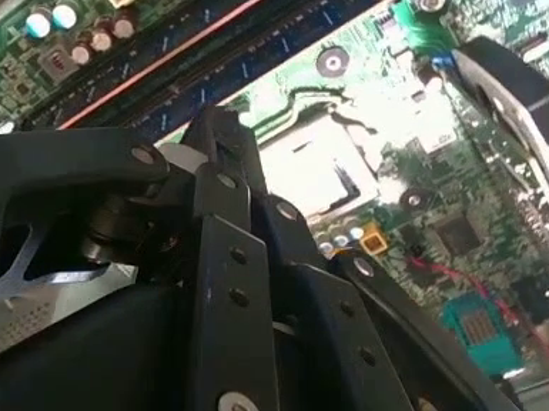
In camera coordinates, the spot at pixel column 113, row 50 has a depth of 0.184 m.
In camera coordinates, the spot at pixel column 355, row 169 has a depth of 0.232 m.
In camera coordinates, the spot at pixel column 454, row 94 has a depth of 0.203 m.
In camera coordinates, the spot at pixel column 213, row 320 has a depth of 0.075 m.
In camera coordinates, the spot at pixel column 113, row 240 has a depth of 0.105 m.
In camera coordinates, the spot at pixel column 397, row 76 has a depth of 0.213 m.
